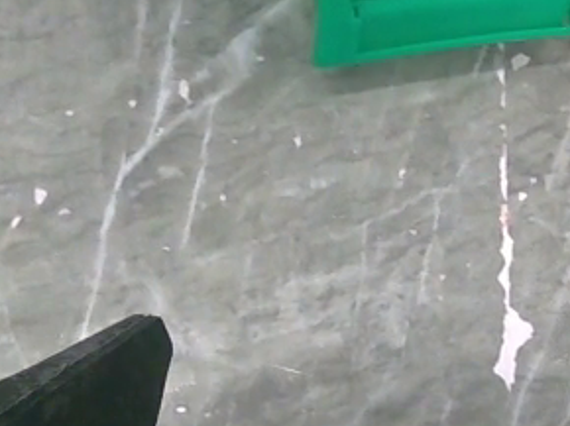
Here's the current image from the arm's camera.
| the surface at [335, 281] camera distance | 13 in |
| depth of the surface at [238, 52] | 12 in |
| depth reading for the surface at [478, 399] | 14 in |
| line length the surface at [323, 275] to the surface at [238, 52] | 4 in |
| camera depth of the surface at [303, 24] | 12 in |
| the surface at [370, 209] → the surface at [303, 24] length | 3 in |
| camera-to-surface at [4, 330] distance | 12 in |
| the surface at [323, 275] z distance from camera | 13 in |
